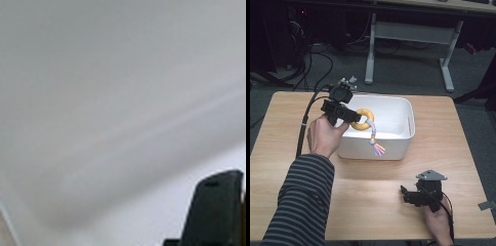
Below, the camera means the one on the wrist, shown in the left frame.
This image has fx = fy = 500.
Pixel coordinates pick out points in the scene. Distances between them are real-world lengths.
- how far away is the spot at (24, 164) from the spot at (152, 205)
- 3.1 in
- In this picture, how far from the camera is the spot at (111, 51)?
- 10.2 in
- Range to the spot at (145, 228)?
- 11.9 in
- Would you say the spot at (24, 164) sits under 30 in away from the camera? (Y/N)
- Y
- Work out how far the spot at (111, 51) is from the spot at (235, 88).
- 4.1 in
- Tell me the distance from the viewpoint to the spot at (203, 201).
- 3.4 in
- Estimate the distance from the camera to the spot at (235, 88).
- 13.0 in
